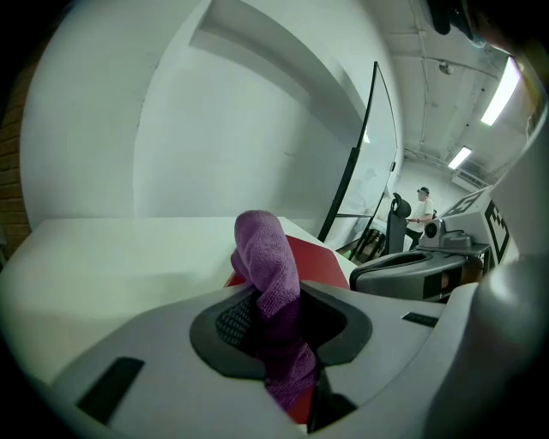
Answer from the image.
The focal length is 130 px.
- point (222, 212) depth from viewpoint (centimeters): 55.9
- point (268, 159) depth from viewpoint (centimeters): 58.0
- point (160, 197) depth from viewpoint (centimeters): 37.3
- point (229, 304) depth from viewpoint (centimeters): 6.3
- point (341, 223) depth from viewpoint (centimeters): 159.6
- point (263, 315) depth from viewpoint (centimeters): 7.4
